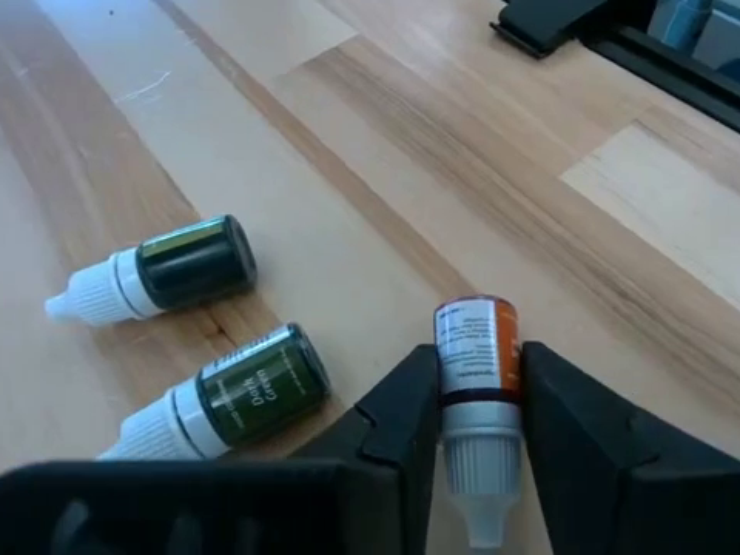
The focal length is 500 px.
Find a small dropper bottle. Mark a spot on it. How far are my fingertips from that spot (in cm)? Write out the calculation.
Where the fingertips would meet: at (484, 369), depth ≈ 11.0 cm
Small dropper bottle: at (190, 267), depth ≈ 11.9 cm
Forward = object depth - fingertip depth = 11.9 - 11.0 = 0.9 cm
Right of the fingertips ≈ -6.9 cm
Down from the fingertips ≈ -2.3 cm
Distance = sqrt(forward^2 + right^2 + down^2) = sqrt(0.9^2 + (-6.9)^2 + (-2.3)^2) = 7.3 cm
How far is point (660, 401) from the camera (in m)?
0.111
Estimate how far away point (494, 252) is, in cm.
13.4
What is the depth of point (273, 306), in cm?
12.9
